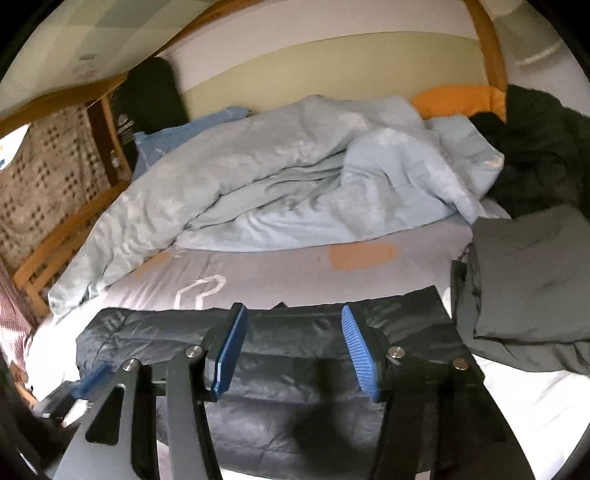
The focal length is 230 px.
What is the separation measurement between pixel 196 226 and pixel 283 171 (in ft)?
0.965

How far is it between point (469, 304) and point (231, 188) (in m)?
0.594

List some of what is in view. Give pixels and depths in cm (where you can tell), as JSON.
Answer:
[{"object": "rumpled light blue duvet", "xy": [277, 177], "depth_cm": 59.5}, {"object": "orange pillow", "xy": [460, 99], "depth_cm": 50.6}, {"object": "folded grey garment", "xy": [531, 277]}]

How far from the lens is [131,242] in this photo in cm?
59.8

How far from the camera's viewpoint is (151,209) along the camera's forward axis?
2.046ft

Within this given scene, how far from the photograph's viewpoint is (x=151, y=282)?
505mm

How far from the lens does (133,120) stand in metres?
0.836

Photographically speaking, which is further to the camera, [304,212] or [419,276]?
[304,212]

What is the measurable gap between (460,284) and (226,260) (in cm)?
46.5

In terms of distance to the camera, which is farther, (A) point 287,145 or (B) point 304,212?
(A) point 287,145

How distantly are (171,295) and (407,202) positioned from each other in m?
0.554

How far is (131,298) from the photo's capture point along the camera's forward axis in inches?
18.20

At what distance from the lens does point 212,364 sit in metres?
0.068

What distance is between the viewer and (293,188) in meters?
0.588

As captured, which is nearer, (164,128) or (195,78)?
(195,78)

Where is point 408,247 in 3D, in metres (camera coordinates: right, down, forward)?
(0.205, -0.003, 0.372)

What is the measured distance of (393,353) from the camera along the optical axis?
7.3 centimetres

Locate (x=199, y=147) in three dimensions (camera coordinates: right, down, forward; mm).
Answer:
(-316, -335, 653)
